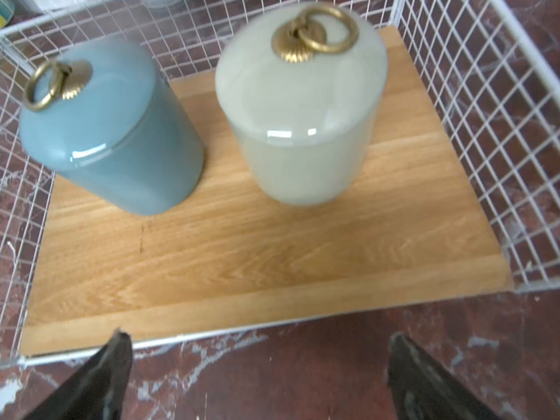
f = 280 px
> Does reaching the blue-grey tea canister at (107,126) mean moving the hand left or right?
left
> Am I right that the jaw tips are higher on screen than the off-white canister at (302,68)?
no
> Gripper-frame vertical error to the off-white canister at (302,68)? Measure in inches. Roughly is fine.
up: 3 inches
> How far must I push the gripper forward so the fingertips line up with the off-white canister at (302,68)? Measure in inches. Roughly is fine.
~2 inches
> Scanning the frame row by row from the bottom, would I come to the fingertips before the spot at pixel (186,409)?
no
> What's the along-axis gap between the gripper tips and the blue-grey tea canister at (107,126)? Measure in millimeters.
~61 millimeters
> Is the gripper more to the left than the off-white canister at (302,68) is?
yes
